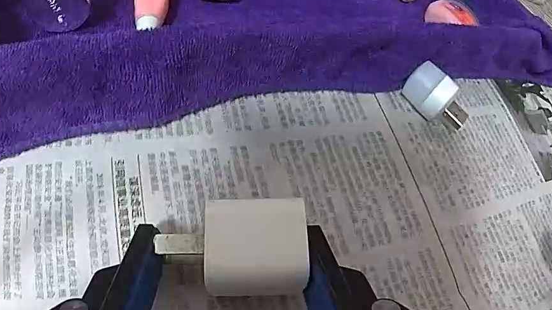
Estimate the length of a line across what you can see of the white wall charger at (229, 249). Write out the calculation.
True size ≈ 4.3 cm
Endpoints: (155, 249), (308, 249)
Apparent size = 308 - 155 = 153 px
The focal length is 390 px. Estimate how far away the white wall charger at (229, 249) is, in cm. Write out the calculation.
Distance from the camera = focal length * true size / apparent size = 390 * 4.3 / 153 = 11.0 cm
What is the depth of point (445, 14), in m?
0.20
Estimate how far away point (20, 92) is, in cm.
12.2
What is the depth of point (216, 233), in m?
0.10
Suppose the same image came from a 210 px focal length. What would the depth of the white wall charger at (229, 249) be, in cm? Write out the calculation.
Distance from the camera = focal length * true size / apparent size = 210 * 4.3 / 153 = 5.9 cm
